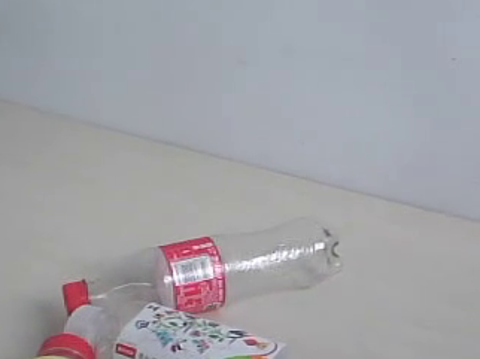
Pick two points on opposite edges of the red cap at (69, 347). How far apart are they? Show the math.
Physical size ≈ 3.7 cm
Edges: (44, 341), (95, 354)
Apparent size = sqrt((95 - 44)^2 + (354 - 341)^2) = 53 px
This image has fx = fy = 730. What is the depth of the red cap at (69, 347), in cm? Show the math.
Distance from the camera = focal length * physical size / apparent size = 730 * 3.7 / 53 = 51.0 cm
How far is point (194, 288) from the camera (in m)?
0.600
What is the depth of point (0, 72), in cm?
103.9
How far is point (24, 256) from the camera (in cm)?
71.0
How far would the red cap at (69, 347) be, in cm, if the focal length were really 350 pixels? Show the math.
Distance from the camera = focal length * physical size / apparent size = 350 * 3.7 / 53 = 24.4 cm
